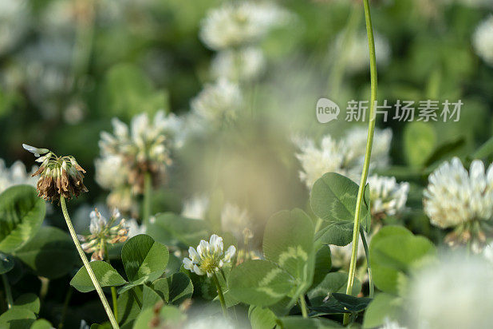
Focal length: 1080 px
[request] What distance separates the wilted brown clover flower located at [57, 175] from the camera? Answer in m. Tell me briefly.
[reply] Looks like 0.283 m.
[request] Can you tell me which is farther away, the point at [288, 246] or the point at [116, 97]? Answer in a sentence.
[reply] The point at [116, 97], it's more distant.
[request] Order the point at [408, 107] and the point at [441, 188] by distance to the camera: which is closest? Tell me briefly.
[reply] The point at [441, 188], by the look of it.
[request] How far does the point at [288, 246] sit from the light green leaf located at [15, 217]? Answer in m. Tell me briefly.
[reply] About 0.083 m apart.
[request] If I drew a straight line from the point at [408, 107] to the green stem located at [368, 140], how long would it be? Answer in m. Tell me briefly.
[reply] Roughly 0.158 m in a straight line.
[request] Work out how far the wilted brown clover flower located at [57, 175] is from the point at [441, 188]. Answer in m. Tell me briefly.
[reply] Best guess: 0.105 m.
